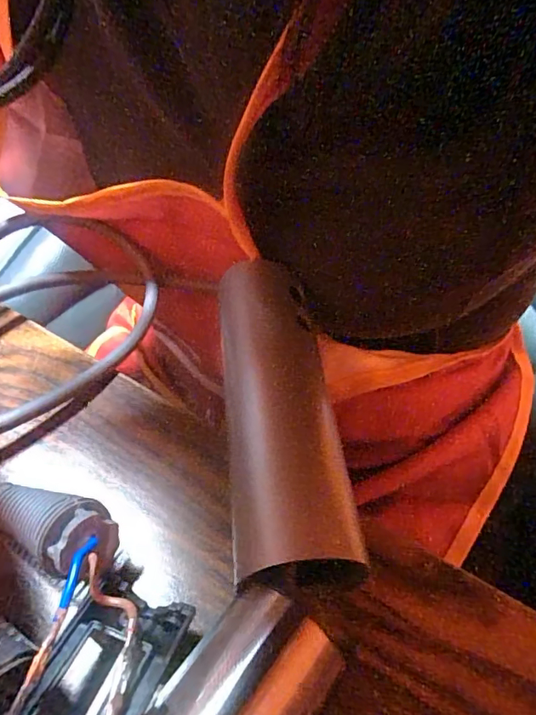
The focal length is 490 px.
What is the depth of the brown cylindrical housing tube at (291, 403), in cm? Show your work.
Edge pixels: (283, 270), (300, 580)
True span ≈ 11.4 cm
Apparent span = √((300 - 283)² + (580 - 270)²) = 310 px
Depth = focal length · true span / apparent span = 490 · 11.4 / 310 = 18.0 cm
